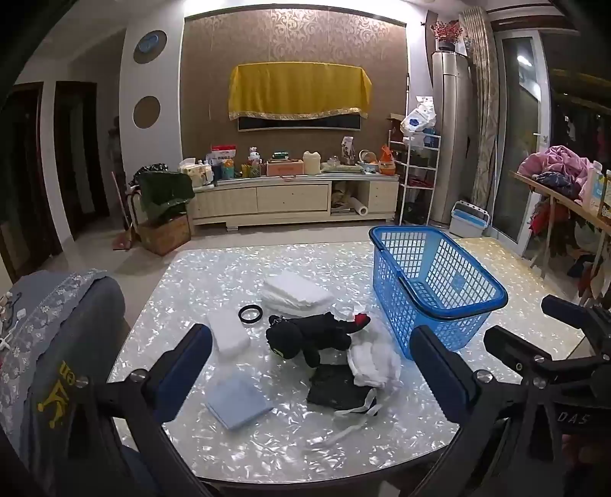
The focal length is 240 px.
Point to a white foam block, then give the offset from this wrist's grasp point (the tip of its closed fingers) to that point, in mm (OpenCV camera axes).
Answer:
(228, 333), offset (-134, 95, 231)

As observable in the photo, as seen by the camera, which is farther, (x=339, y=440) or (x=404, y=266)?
(x=404, y=266)

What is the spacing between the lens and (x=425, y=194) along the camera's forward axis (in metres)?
1.892

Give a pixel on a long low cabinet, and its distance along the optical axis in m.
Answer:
(294, 199), 1.735 m

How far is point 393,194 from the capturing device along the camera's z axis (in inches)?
72.05

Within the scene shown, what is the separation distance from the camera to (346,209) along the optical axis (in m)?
1.922

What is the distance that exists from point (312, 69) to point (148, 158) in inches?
64.47

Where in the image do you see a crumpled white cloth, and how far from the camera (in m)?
(372, 363), 0.303 m

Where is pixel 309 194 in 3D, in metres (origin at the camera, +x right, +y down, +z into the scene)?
(0.007, -0.464, 1.734)

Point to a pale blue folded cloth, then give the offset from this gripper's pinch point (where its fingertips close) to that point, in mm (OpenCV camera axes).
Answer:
(239, 405), offset (-95, 170, 133)

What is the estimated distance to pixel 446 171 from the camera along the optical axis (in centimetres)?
170.3

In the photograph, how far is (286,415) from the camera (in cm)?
25.9

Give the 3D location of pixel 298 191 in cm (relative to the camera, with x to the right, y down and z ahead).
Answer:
(-7.8, -48.1, 170.5)

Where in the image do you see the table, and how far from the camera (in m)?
(160, 291), 0.473 m

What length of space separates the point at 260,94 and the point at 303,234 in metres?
1.200

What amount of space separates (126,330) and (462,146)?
256.7cm

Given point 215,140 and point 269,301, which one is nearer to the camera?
point 269,301

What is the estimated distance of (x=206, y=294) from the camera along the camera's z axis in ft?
1.563

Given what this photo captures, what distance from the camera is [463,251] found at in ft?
1.228

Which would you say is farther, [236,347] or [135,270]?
[135,270]

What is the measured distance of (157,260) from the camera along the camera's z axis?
140.9cm

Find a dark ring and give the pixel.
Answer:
(250, 314)

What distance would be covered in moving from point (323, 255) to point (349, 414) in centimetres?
42.5
